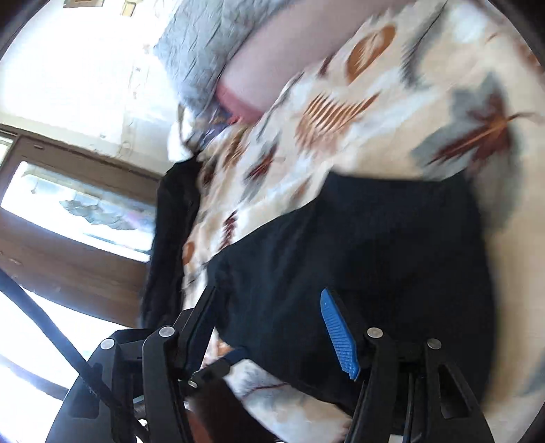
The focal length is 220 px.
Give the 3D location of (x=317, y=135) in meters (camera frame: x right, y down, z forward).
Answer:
(0.069, -0.132, 0.306)

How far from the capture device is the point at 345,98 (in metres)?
0.270

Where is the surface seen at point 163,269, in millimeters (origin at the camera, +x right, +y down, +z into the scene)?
(-364, 157, 634)

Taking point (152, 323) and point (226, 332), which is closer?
point (226, 332)

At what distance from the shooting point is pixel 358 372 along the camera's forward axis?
2.27 inches

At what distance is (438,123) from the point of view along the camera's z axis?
14.4 cm

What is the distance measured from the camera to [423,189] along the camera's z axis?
0.453 feet

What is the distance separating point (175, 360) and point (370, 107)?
11.89 inches

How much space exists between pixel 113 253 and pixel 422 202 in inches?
53.45

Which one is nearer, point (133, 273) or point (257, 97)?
point (257, 97)

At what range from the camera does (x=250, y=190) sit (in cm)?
44.2

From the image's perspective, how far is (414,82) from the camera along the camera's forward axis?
171 mm

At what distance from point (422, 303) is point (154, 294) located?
731 mm

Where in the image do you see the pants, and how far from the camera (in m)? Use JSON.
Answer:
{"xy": [359, 265], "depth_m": 0.170}

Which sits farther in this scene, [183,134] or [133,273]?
[133,273]

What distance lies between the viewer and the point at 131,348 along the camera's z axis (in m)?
0.062

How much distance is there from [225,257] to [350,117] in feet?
0.926

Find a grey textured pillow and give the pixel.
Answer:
[198,46]

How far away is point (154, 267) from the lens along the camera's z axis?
2.044 feet
